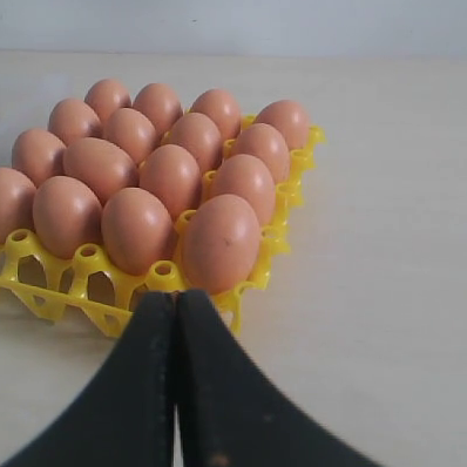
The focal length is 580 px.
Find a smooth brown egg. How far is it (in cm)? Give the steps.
Position in the image: (72, 120)
Edges: (49, 126), (96, 114)
Apparent size = √((96 − 49)² + (126 − 114)²) = 49 px
Actual size ≈ 3.8 cm
Distance from the camera = focal length × actual size ÷ apparent size = 580 × 3.8 ÷ 49 = 45.0 cm
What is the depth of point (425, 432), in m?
0.284
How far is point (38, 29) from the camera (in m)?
0.742
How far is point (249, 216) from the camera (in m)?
0.325
